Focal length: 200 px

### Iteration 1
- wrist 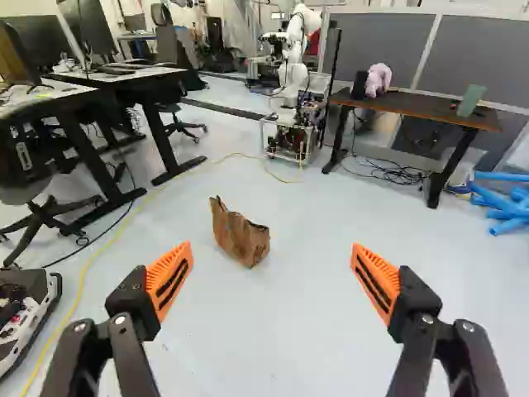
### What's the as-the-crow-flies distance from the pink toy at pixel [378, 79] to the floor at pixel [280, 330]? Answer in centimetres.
approx 181.3 centimetres

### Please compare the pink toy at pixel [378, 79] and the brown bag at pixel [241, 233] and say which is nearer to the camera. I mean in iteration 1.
The brown bag is nearer.

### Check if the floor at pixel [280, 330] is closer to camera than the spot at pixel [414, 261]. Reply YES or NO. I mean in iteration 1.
YES


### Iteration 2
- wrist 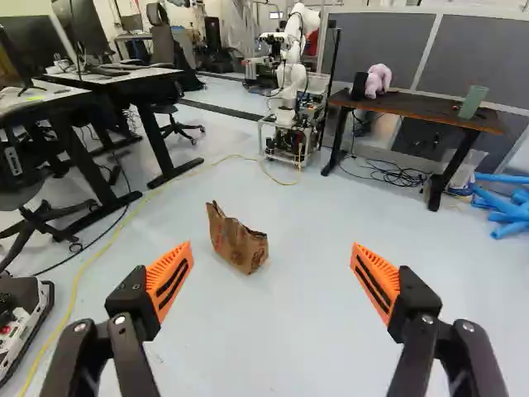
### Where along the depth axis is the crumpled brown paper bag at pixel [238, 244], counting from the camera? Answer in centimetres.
Close to 101.2 centimetres.


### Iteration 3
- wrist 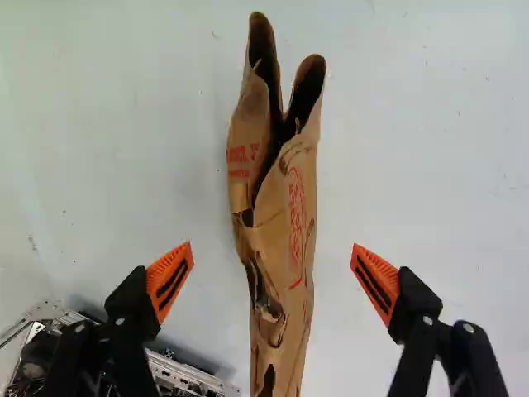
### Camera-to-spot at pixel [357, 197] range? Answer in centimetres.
46.5 centimetres.


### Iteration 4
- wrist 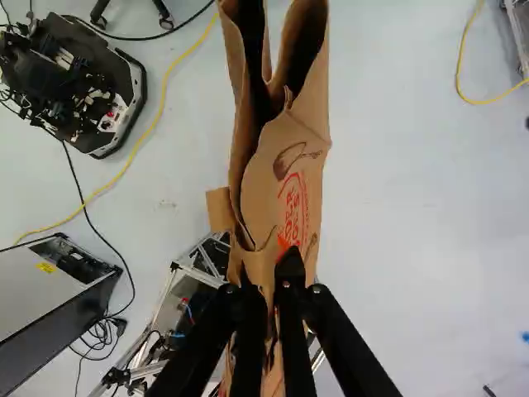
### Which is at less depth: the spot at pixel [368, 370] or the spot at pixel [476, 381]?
Should be the spot at pixel [368, 370].

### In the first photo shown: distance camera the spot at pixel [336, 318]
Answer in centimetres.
I'd say 92.1 centimetres.

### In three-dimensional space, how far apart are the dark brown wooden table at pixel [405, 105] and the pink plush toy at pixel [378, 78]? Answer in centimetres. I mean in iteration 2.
I'd say 28.9 centimetres.

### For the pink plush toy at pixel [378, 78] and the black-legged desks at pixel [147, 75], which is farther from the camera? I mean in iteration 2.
The pink plush toy is the farther one.

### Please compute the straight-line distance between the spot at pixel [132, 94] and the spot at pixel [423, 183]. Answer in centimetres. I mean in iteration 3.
Roughly 65.9 centimetres in a straight line.

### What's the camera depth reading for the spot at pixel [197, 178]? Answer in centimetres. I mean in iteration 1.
Around 179.1 centimetres.

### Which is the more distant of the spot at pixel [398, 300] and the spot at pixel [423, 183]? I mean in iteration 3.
The more distant is the spot at pixel [423, 183].

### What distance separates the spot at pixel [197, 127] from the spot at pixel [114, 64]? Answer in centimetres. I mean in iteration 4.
44.3 centimetres

